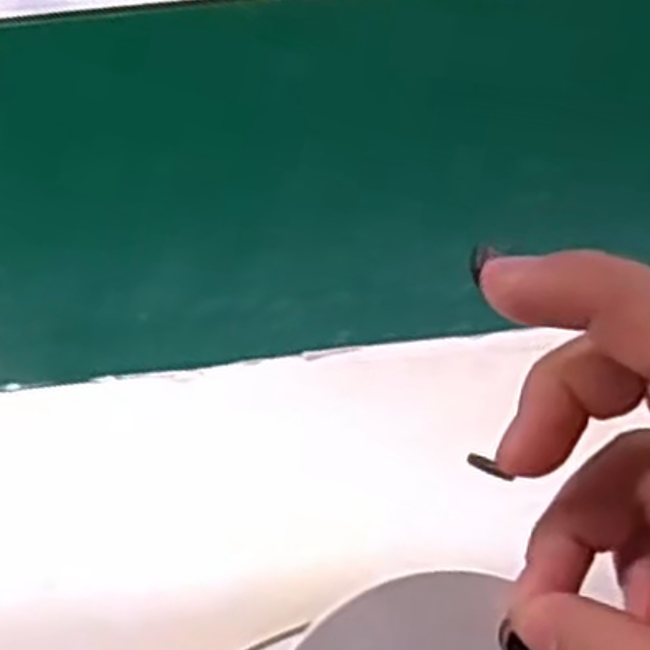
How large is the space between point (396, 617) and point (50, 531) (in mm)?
247

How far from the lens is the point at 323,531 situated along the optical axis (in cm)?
42.8

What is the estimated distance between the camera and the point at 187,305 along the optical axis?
1.851 ft

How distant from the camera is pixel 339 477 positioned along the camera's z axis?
1.463ft

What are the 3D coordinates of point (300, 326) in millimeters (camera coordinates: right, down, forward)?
(-12, 1, 546)

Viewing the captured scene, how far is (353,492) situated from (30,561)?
0.419ft

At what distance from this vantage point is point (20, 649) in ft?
1.332

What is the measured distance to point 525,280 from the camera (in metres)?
0.202

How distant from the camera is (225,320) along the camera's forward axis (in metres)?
0.555

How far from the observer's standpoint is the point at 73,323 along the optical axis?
1.824 feet

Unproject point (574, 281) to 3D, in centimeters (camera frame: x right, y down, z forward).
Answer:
(4.2, -0.7, 19.9)

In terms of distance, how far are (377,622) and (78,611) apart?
0.702 ft

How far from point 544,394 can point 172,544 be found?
0.245m

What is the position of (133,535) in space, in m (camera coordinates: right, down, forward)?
(-0.075, 0.082, 0.442)

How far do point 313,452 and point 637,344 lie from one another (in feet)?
0.908

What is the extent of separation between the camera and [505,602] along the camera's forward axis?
24.2 centimetres

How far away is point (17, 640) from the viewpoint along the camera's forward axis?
40.9 centimetres
